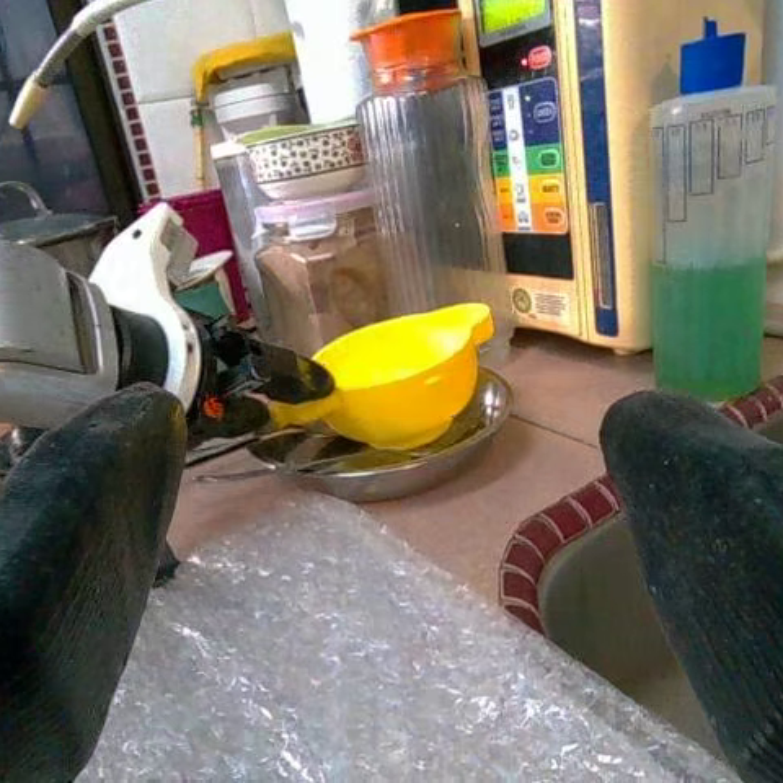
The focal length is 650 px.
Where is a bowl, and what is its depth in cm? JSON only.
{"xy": [300, 162], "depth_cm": 48.5}
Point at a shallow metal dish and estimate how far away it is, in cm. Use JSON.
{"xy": [354, 472], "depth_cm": 33.7}
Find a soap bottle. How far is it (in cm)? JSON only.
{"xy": [713, 134], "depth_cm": 33.1}
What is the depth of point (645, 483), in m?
0.086
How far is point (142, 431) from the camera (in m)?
0.085
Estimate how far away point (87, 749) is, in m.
0.070
